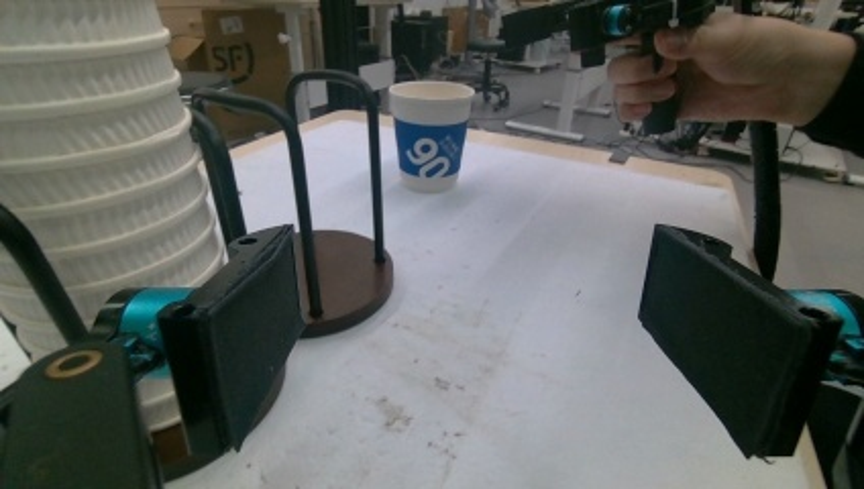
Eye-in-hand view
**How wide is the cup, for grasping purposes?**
about 64 mm

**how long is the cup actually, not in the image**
about 110 mm

